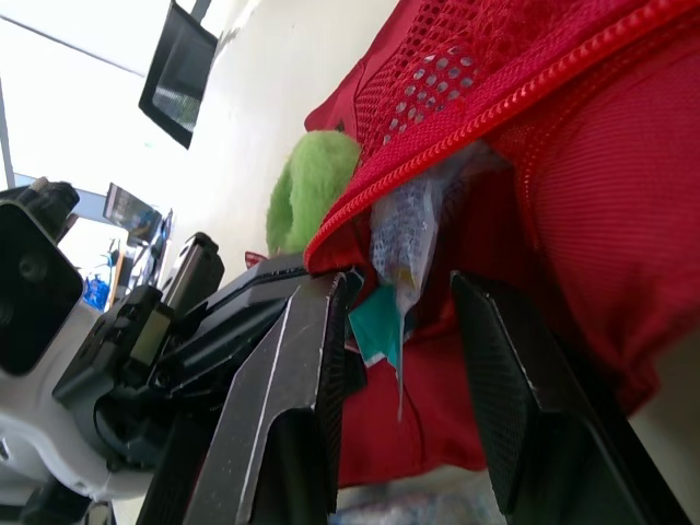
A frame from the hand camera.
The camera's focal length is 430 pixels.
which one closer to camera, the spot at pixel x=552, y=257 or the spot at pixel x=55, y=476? the spot at pixel x=552, y=257
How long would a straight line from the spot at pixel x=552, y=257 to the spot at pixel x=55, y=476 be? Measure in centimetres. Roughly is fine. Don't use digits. seventeen centimetres
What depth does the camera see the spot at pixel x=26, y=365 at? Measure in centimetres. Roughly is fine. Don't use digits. twelve centimetres
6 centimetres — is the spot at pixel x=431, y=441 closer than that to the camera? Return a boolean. false
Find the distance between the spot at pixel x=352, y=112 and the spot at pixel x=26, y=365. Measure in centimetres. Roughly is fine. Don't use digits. fifteen centimetres
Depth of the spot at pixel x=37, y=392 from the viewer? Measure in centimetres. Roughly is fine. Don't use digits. thirteen centimetres
